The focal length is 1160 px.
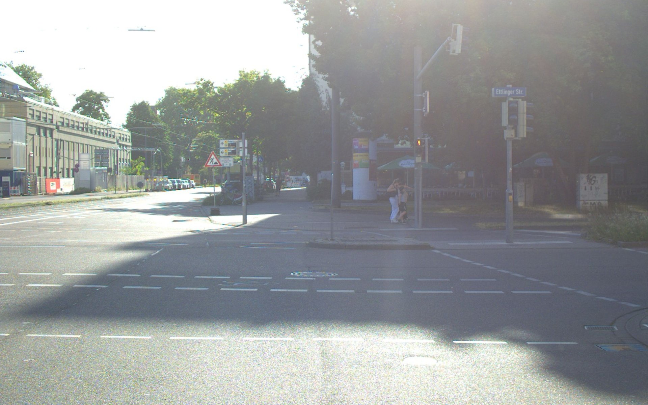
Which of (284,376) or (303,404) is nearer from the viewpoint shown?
(303,404)

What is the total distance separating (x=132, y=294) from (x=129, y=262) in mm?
5352

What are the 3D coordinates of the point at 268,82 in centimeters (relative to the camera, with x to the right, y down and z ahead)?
(-353, -757, 7628)

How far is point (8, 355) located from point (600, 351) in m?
5.50

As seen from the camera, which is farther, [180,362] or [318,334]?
[318,334]

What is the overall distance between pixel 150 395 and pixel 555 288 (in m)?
9.92

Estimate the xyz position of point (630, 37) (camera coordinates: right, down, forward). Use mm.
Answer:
(11049, -5732, 41380)

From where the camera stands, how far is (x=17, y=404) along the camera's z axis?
7.97 meters

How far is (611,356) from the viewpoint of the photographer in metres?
10.7

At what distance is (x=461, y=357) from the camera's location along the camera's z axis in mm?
10548

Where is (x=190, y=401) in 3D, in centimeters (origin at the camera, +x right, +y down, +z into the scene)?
(-94, 144, 823)

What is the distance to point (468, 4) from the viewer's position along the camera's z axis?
150 ft

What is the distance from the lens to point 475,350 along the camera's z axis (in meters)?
11.1

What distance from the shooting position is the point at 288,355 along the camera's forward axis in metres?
10.6

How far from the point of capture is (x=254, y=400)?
327 inches

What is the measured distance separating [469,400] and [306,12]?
148 feet

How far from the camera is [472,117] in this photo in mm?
44959

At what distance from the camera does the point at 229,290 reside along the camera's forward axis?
1635cm

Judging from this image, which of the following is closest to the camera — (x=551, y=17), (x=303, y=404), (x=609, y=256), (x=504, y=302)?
(x=303, y=404)

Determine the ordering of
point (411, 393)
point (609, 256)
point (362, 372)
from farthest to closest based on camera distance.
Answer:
1. point (609, 256)
2. point (362, 372)
3. point (411, 393)

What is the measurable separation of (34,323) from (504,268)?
32.4ft

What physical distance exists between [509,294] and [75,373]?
8309 millimetres

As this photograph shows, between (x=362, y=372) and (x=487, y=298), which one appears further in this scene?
(x=487, y=298)
